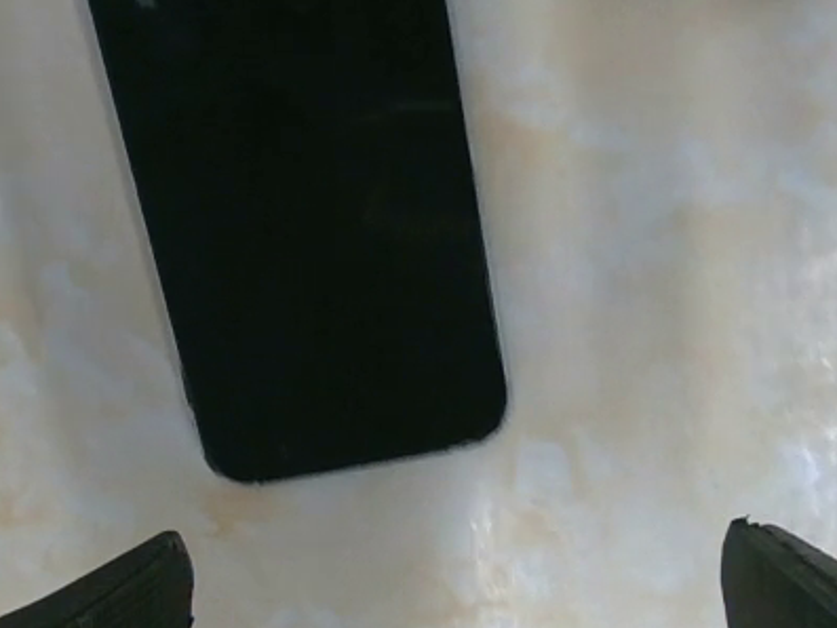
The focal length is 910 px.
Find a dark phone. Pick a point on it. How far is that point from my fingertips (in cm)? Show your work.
Where the fingertips would meet: at (467, 549), depth ≈ 14.9 cm
Dark phone: at (277, 38), depth ≈ 18.3 cm
Forward = object depth - fingertip depth = 18.3 - 14.9 = 3.4 cm
Right of the fingertips ≈ -3.8 cm
Down from the fingertips ≈ -9.8 cm
Straight-line distance = √(forward² + right² + down²) = √(3.4² + (-3.8)² + (-9.8)²) = 11.0 cm
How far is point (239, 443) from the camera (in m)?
0.20
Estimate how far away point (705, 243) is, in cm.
20.5
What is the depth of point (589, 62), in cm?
19.4
